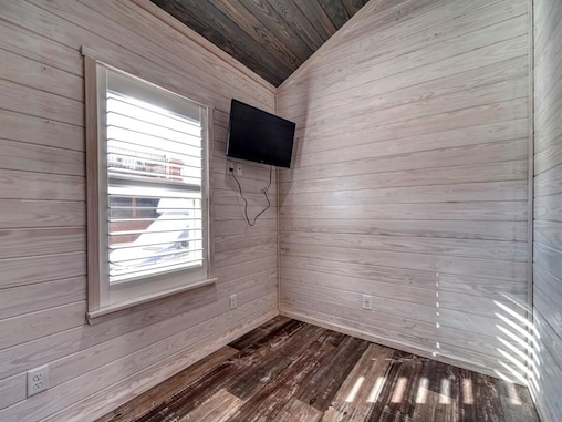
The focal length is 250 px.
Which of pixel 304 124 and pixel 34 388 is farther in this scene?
pixel 304 124

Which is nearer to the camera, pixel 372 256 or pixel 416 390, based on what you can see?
pixel 416 390

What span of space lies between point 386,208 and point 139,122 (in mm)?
1967

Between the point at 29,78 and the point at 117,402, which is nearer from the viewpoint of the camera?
the point at 29,78

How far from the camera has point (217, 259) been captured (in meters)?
2.12

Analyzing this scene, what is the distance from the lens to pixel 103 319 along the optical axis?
55.1 inches

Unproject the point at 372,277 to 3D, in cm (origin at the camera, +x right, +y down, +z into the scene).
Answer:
(80, 60, 226)

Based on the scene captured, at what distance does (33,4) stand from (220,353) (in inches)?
95.0

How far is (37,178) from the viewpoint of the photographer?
3.91 feet

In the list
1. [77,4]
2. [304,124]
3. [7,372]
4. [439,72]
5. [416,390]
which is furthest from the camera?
[304,124]

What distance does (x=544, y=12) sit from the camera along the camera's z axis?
1.55 m

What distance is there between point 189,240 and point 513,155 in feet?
7.58

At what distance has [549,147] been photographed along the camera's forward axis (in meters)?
1.45

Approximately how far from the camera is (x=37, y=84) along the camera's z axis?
1.20m

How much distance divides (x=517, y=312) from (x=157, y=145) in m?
2.64

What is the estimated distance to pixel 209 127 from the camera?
2055mm

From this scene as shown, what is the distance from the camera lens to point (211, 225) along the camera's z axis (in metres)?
2.07

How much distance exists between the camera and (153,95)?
5.53 ft

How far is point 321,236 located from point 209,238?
110 centimetres

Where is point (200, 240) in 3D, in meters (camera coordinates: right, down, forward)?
(-0.65, 0.25, 1.99)

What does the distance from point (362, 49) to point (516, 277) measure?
7.03ft

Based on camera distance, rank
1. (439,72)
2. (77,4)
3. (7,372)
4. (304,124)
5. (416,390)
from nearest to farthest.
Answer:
(7,372) < (77,4) < (416,390) < (439,72) < (304,124)

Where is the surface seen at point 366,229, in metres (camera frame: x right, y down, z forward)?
(0.75, 0.17, 2.28)
